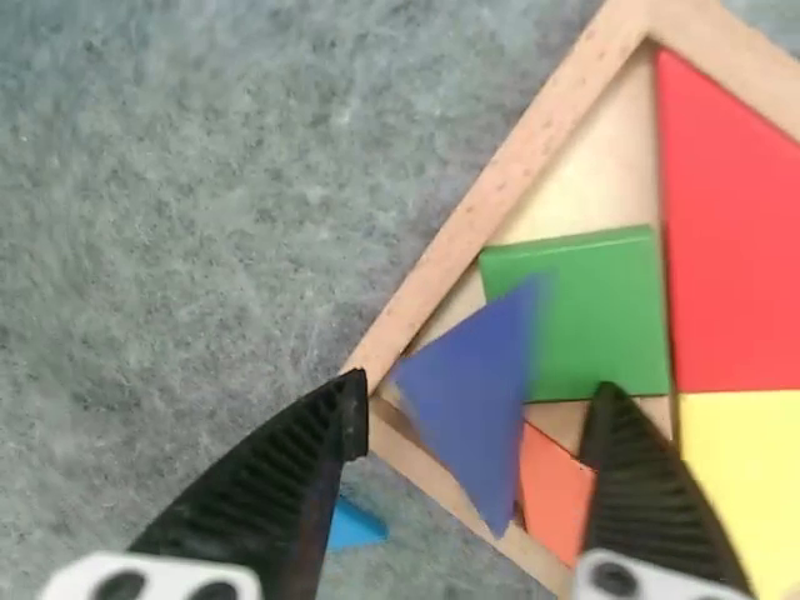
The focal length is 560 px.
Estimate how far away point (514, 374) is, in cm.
13.0
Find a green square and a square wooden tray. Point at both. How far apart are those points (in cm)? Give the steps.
Green square: pixel (586, 313), depth ~ 12.8 cm
Square wooden tray: pixel (500, 189), depth ~ 12.8 cm
Offset in the image plane ~ 3.4 cm
Depth offset = 12.8 - 12.8 = 0.0 cm
Total distance = sqrt(offset in the image plane**2 + depth offset**2) = sqrt(3.4**2 + 0.0**2) = 3.4 cm
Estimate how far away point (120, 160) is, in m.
0.159
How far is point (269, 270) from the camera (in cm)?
15.8
